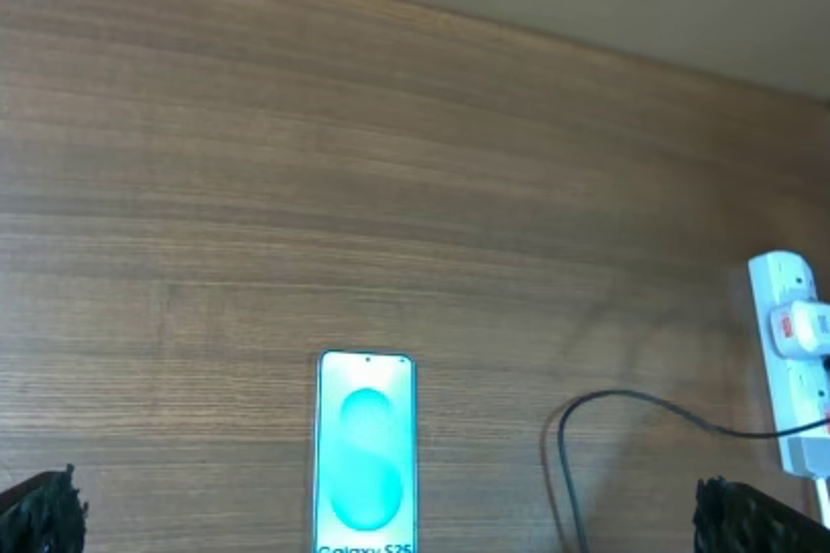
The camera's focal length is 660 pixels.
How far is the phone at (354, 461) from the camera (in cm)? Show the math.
True span ≈ 7.1 cm
Endpoints: (314, 461), (416, 461)
Span in pixels = 416 - 314 = 102 px
Distance = focal length · true span / span in pixels = 660 · 7.1 / 102 = 45.9 cm
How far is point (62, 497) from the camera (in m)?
0.091
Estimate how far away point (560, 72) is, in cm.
63.7
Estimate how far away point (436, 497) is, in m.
0.466
